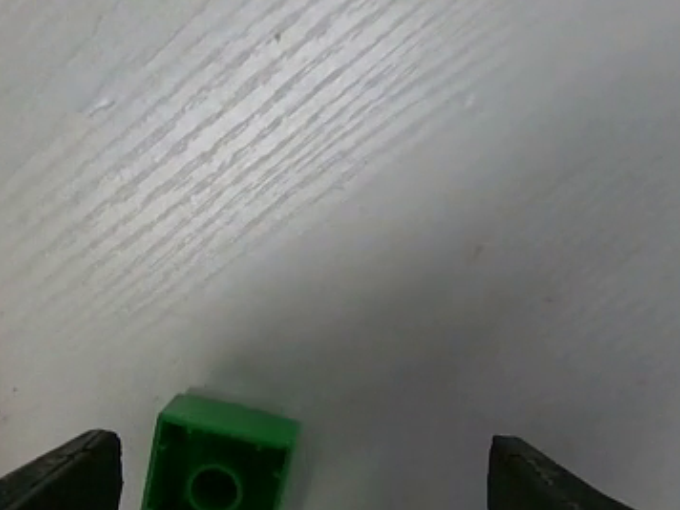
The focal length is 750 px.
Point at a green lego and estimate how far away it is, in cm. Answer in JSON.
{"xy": [220, 453], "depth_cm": 17.7}
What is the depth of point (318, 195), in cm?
18.0
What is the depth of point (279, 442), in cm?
17.3
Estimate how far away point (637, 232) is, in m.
0.179
